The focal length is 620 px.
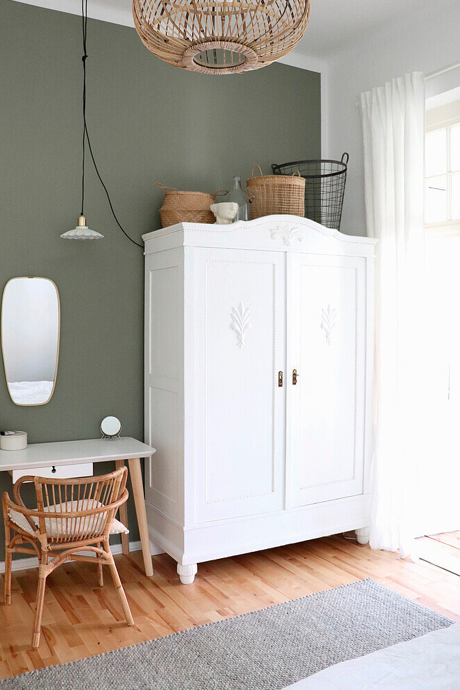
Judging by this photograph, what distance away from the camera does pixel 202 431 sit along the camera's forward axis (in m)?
3.22

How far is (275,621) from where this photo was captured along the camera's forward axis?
278 centimetres

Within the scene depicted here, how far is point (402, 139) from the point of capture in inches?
137

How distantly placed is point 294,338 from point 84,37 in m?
2.04

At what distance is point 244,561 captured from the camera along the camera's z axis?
3500 millimetres

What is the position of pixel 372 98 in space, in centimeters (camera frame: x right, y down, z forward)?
(84, -146, 366)

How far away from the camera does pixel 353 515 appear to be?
3722mm

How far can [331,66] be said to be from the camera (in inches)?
164

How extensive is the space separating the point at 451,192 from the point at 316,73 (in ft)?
4.39

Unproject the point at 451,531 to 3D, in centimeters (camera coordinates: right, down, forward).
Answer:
(139, 117, 398)

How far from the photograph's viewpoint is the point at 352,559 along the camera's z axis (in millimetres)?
3517

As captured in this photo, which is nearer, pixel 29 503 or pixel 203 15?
pixel 203 15

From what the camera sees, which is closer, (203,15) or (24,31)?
(203,15)

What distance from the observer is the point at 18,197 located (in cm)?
331

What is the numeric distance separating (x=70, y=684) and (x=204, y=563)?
4.11 feet

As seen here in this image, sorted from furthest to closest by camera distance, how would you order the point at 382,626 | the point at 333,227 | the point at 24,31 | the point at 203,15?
the point at 333,227 → the point at 24,31 → the point at 382,626 → the point at 203,15

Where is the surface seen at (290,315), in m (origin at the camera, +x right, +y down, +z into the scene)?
(0.33, -0.17, 3.43)

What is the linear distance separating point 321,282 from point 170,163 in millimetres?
1154

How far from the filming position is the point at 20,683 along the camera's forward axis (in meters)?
2.28

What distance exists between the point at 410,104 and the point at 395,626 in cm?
266

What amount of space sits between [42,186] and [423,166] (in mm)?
2094

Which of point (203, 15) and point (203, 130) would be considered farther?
point (203, 130)

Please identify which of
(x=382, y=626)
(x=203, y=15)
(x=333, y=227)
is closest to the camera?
(x=203, y=15)
